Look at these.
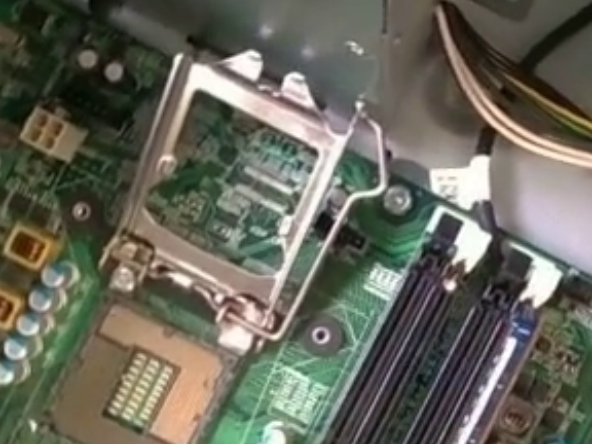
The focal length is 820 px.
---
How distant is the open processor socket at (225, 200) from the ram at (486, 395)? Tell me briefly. They're about 90 mm apart.
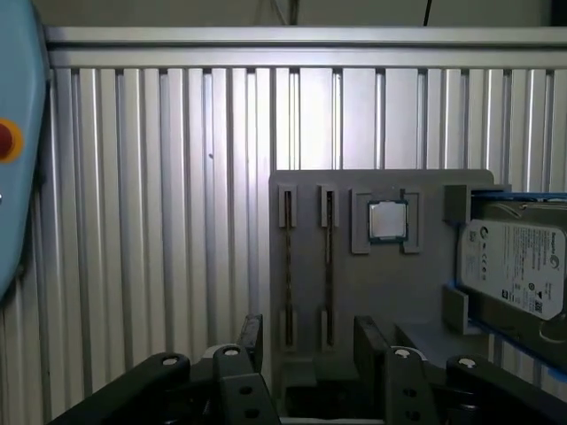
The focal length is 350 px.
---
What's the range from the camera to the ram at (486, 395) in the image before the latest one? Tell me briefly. That's 198 mm.
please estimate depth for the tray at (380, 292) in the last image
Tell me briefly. I'd estimate 322 mm.
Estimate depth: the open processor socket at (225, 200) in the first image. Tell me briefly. Roughly 232 mm.
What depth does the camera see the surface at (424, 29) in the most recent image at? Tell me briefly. Roughly 313 mm.
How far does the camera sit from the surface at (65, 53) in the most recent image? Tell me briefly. Approximately 311 mm.
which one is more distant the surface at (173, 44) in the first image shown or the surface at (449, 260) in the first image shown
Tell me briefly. The surface at (173, 44) in the first image shown is the farther one.
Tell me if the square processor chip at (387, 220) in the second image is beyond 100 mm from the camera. Yes.
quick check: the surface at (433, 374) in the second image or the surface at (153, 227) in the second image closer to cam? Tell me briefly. The nearer one is the surface at (433, 374) in the second image.
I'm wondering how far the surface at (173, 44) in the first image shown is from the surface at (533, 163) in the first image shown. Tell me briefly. That's roughly 110 mm.
